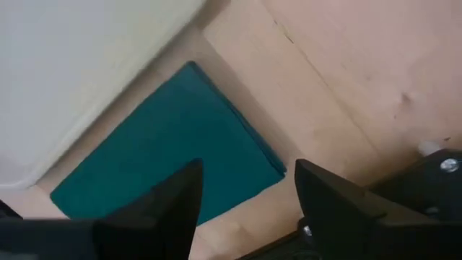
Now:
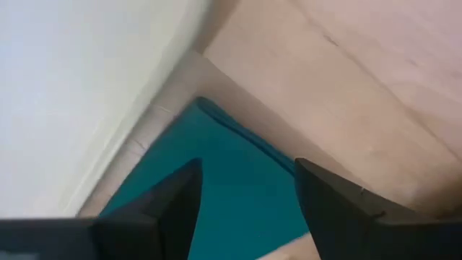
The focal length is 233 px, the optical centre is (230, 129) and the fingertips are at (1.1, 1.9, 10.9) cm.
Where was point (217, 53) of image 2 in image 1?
[212, 33]
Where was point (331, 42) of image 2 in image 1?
[289, 39]
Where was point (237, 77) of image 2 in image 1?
[223, 53]
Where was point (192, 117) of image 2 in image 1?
[186, 78]
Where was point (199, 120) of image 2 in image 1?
[192, 82]
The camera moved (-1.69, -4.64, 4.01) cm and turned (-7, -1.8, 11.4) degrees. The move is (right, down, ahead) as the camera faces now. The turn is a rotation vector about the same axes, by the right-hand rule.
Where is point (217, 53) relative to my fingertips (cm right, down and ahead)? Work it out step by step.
Same point in image 1: (212, 33)
Lens distortion: small
Corrected for the turn = (212, 33) rotated by (7, 1.8, -11.4) degrees = (196, 4)
Disparity in y = 4 - 53 = -49 px
Pixels from centre = 4 - 129 = -125 px
Depth = (focal length * move down - pixels from centre * move ahead) / disparity = (233 * (-4.64) - (-125) * 4.01) / (-49) = (-1081.12 - (-501.25)) / (-49) = -579.87 / (-49) = 11.8 cm
Right of the camera = (x - centre x) * depth / focal length = (217 - 230) * 11.8 / 233 = -0.7 cm
Down from the camera = (y - centre y) * depth / focal length = (53 - 129) * 11.8 / 233 = -3.8 cm
From the fingertips = (right, down, depth) - fingertips = (-0.7, -3.8, 11.8) - (1.1, 1.9, 10.9) = (-1.8, -5.7, 0.9) cm
Between the fingers? no
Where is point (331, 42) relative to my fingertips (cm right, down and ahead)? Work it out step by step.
Same point in image 1: (289, 39)
Lens distortion: small
Corrected for the turn = (289, 39) rotated by (7, 1.8, -11.4) degrees = (277, -8)
Disparity in x = 277 - 331 = -54 px
Pixels from centre = 277 - 230 = 47 px
Depth = (focal length * move right - pixels from centre * move ahead) / disparity = (233 * (-1.69) - 47 * 4.01) / (-54) = (-393.77 - 188.47) / (-54) = -582.24 / (-54) = 10.8 cm
Right of the camera = (x - centre x) * depth / focal length = (331 - 230) * 10.8 / 233 = 4.7 cm
Down from the camera = (y - centre y) * depth / focal length = (42 - 129) * 10.8 / 233 = -4.0 cm
From the fingertips = (right, down, depth) - fingertips = (4.7, -4.0, 10.8) - (1.1, 1.9, 10.9) = (3.6, -5.9, -0.1) cm
Between the fingers? no
